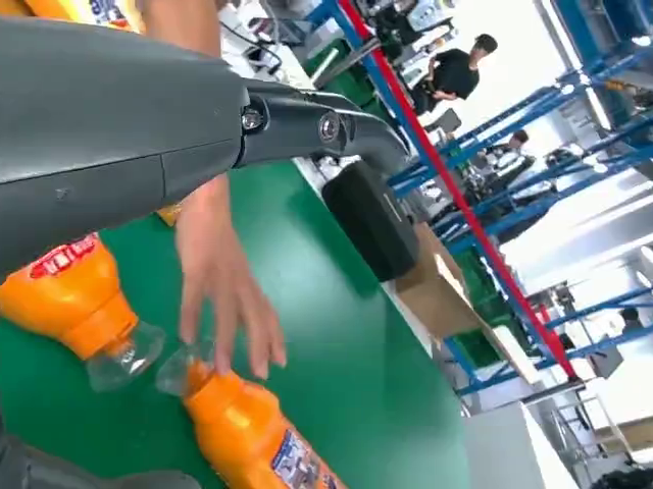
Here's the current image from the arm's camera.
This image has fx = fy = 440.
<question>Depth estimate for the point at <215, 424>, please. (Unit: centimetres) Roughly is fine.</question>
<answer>35</answer>
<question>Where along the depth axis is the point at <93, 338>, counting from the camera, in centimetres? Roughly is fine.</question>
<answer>31</answer>
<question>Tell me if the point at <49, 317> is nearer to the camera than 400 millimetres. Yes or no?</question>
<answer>yes</answer>
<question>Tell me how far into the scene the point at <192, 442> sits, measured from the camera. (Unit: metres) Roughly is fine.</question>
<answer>0.37</answer>
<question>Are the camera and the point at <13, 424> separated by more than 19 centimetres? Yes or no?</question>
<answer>yes</answer>
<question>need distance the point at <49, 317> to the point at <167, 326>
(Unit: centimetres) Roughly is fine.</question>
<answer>13</answer>
